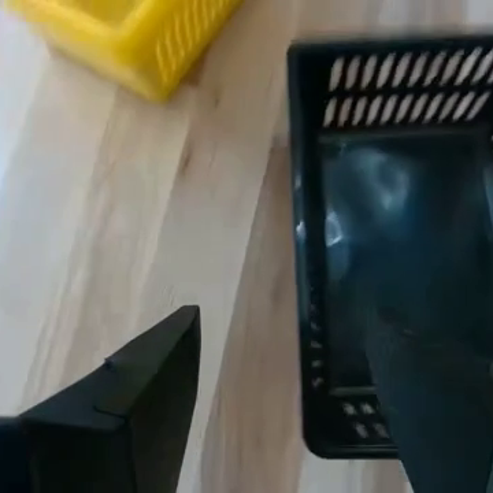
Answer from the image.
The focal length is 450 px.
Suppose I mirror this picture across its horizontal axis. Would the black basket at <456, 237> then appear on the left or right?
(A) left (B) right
(B) right

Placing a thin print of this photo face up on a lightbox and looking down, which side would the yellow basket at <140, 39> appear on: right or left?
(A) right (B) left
(B) left

